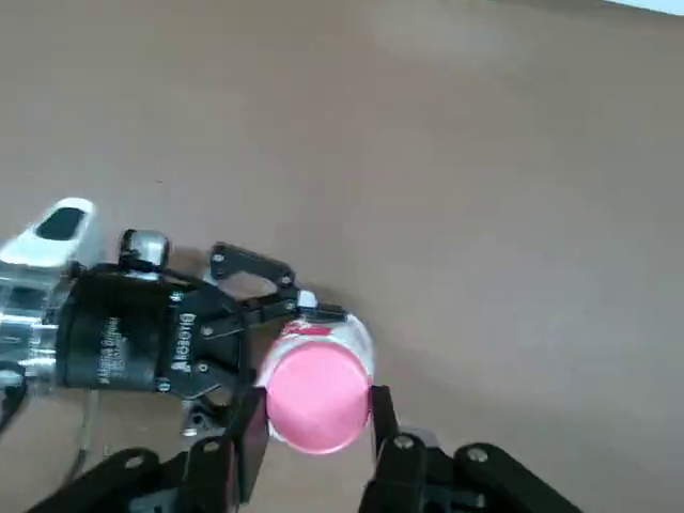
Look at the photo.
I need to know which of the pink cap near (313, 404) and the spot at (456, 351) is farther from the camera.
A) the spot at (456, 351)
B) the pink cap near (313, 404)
A
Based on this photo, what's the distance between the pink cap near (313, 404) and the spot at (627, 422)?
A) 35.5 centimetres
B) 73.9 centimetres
A
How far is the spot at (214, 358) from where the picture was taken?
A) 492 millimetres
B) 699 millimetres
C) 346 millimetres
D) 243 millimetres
D
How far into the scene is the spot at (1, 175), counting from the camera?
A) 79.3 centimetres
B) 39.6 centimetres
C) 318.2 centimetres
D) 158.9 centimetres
B
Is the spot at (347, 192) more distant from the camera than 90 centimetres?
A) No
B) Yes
A
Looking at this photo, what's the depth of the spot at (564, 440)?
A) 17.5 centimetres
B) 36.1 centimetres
B
